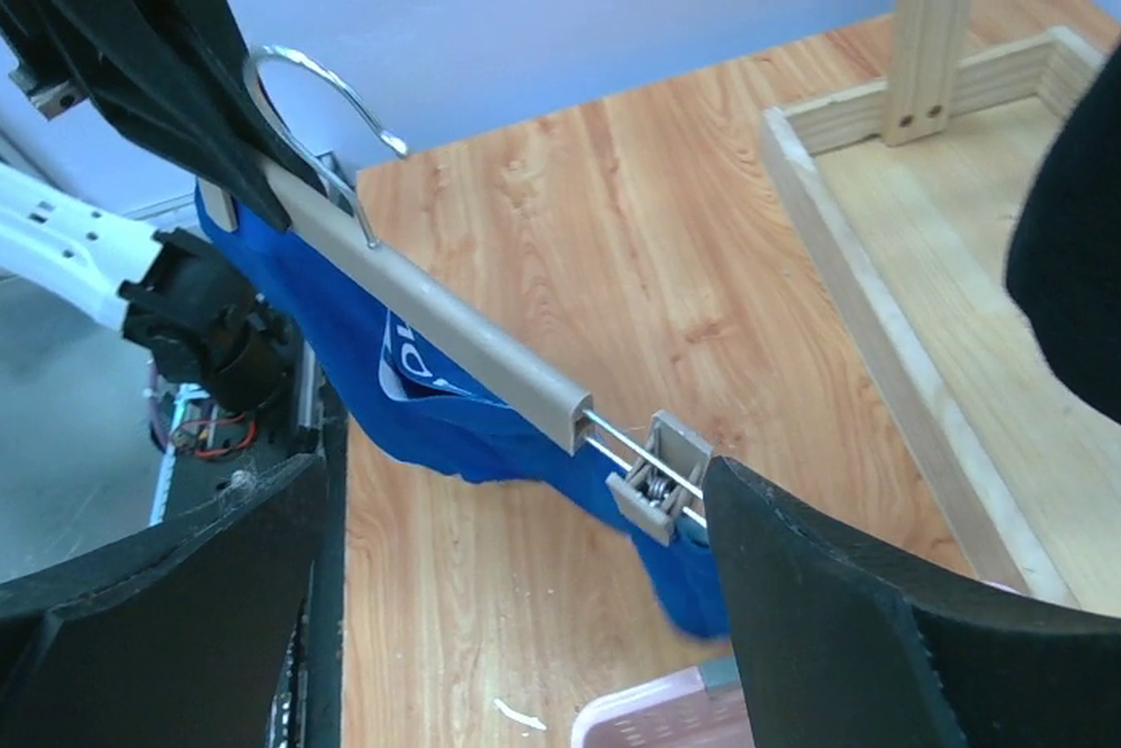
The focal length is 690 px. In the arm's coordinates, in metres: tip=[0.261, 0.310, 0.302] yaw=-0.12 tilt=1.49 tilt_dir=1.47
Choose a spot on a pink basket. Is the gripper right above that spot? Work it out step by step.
Pink basket: at (669, 724)
Going straight down, the gripper lands at: (641, 715)
Gap right in the picture ≈ 0.018 m
Gap up in the picture ≈ -0.012 m
Picture right, in the arm's axes = (cos(yaw), sin(yaw)) = (cos(-0.12), sin(-0.12)) = (0.993, -0.120)
Picture up, in the arm's axes = (-sin(yaw), cos(yaw)) = (0.120, 0.993)
Move = gap right · picture right + gap up · picture up = 0.018 · (0.993, -0.120) + (-0.012) · (0.120, 0.993) = (0.016, -0.014) m
Target = tip + move = (0.261, 0.310) + (0.016, -0.014) = (0.277, 0.296) m
Distance to move = √(0.016² + (-0.014)²) = 0.021 m
Lined up (within 0.02 m)? 0.021 ≥ 0.02, so no
